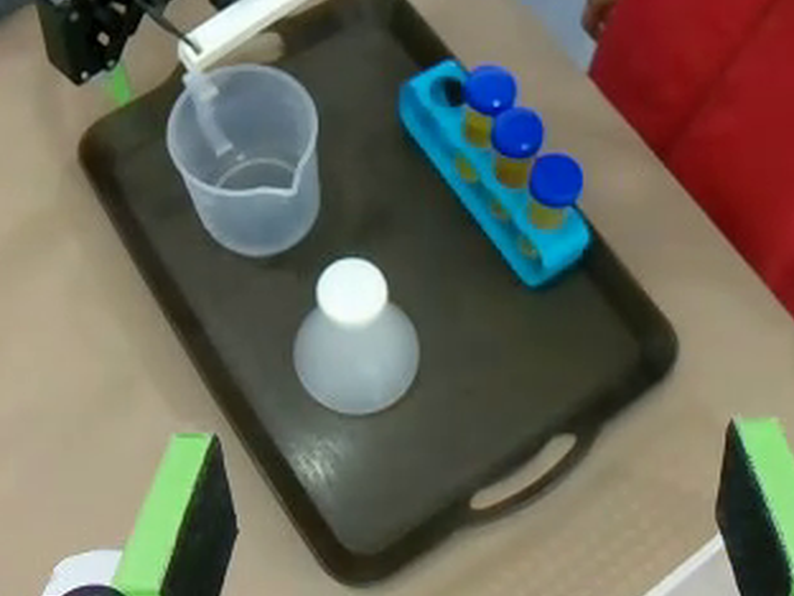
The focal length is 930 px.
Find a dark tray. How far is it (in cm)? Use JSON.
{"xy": [525, 370], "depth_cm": 63.0}
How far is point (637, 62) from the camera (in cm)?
77.0
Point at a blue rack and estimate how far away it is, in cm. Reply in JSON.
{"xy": [538, 255], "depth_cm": 61.6}
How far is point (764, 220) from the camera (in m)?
0.689
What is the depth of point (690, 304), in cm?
66.6
